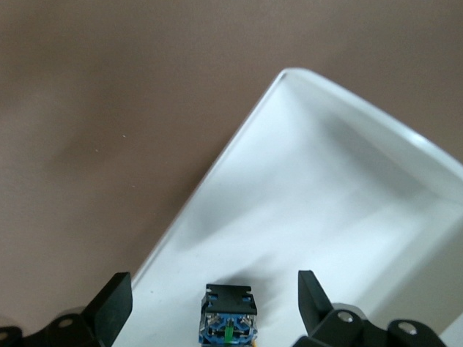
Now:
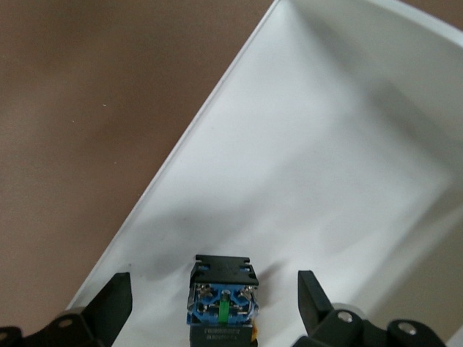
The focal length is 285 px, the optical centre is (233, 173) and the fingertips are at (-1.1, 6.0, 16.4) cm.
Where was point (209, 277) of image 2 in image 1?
[217, 307]
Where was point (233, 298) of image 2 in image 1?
[236, 324]
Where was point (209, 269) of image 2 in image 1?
[217, 299]
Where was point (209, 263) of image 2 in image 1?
[217, 292]
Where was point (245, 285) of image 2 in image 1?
[246, 314]
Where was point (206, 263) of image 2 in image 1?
[215, 292]
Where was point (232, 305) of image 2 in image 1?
[235, 330]
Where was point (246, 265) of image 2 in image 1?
[248, 294]
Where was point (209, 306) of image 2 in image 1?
[216, 330]
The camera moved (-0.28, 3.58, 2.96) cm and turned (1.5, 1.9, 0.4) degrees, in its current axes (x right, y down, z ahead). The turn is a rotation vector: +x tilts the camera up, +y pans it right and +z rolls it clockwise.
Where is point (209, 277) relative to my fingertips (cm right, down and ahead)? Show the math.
Match in image 1: (217, 307)
Lens distortion: small
Without the rotation = (217, 307) rotated by (-1.5, -1.9, -0.4) degrees = (208, 317)
Parallax in y = 317 - 277 = 40 px
Pixels from centre = 317 - 173 = 144 px
Depth = (focal length * move down - pixels from centre * move ahead) / parallax = (285 * 3.58 - 144 * 2.96) / 40 = (1020.3 - 426.24) / 40 = 594.06 / 40 = 14.9 cm
Right of the camera = (x - centre x) * depth / focal length = (209 - 233) * 14.9 / 285 = -1.3 cm
Down from the camera = (y - centre y) * depth / focal length = (277 - 173) * 14.9 / 285 = 5.4 cm
From the fingertips = (right, down, depth) - fingertips = (-1.3, 5.4, 14.9) - (-1.1, 6.0, 16.4) = (-0.2, -0.6, -1.5) cm
Would closing now pinch that exact spot? yes
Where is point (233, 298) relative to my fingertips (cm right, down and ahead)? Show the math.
Match in image 1: (236, 324)
Lens distortion: small
Without the rotation = (236, 324) rotated by (-1.5, -1.9, -0.4) degrees = (228, 334)
Parallax in y = 334 - 298 = 36 px
Pixels from centre = 334 - 173 = 161 px
Depth = (focal length * move down - pixels from centre * move ahead) / parallax = (285 * 3.58 - 161 * 2.96) / 36 = (1020.3 - 476.56) / 36 = 543.74 / 36 = 15.1 cm
Right of the camera = (x - centre x) * depth / focal length = (233 - 233) * 15.1 / 285 = 0.0 cm
Down from the camera = (y - centre y) * depth / focal length = (298 - 173) * 15.1 / 285 = 6.6 cm
From the fingertips = (right, down, depth) - fingertips = (0.0, 6.6, 15.1) - (-1.1, 6.0, 16.4) = (1.1, 0.6, -1.3) cm
Would closing now pinch that exact spot? yes
